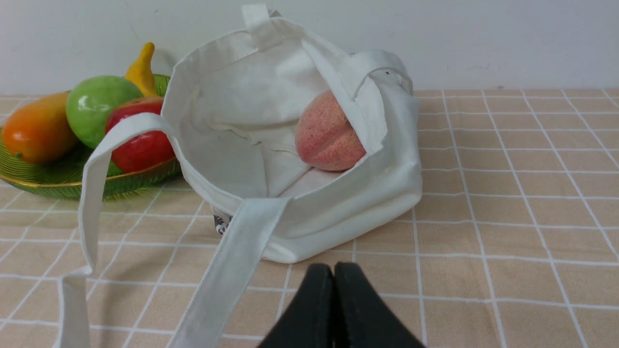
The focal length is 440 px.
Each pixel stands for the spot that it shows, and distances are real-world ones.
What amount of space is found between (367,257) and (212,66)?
0.696 feet

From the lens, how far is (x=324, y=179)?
1.267ft

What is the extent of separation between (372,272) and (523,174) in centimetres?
19.2

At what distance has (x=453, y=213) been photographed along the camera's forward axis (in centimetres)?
35.4

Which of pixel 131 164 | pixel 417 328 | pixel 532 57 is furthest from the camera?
pixel 532 57

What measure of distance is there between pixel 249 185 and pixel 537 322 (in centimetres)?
30.5

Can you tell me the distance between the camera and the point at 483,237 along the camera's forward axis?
333 mm

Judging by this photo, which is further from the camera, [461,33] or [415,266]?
[461,33]

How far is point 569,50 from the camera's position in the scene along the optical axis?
515 millimetres

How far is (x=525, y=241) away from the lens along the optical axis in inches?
12.93

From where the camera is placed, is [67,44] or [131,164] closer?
[131,164]

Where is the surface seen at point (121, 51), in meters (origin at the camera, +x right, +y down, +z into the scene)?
(-0.236, -0.159, 0.551)

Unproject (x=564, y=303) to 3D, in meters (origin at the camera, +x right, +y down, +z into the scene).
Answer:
(0.052, 0.026, 0.089)

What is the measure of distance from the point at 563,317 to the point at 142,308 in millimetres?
265

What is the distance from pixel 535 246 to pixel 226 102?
0.280 meters

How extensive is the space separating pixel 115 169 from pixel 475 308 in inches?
13.89

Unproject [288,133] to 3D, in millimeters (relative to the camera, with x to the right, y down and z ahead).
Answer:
(-20, -43, 420)

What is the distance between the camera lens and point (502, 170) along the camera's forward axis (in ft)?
1.321

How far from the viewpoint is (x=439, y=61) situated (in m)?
0.531

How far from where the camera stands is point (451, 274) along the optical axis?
0.299 meters

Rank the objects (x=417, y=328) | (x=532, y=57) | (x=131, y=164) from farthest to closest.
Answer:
(x=532, y=57), (x=131, y=164), (x=417, y=328)

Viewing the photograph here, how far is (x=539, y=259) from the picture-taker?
12.34 inches

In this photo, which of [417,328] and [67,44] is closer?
[417,328]
